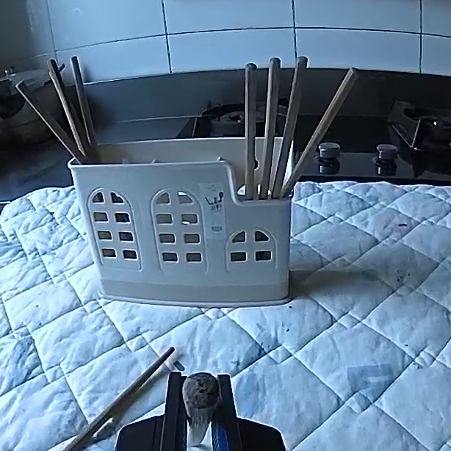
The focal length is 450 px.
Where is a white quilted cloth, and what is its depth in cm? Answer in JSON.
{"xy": [416, 366], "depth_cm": 32.9}
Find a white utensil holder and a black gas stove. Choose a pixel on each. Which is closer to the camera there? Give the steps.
White utensil holder: pixel (175, 233), depth ≈ 39.0 cm
Black gas stove: pixel (416, 144), depth ≈ 77.8 cm
Compare the depths: 39.0 < 77.8
Closer: white utensil holder
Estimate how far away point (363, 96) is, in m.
1.007
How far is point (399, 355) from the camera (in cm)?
34.1
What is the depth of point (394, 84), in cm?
97.2
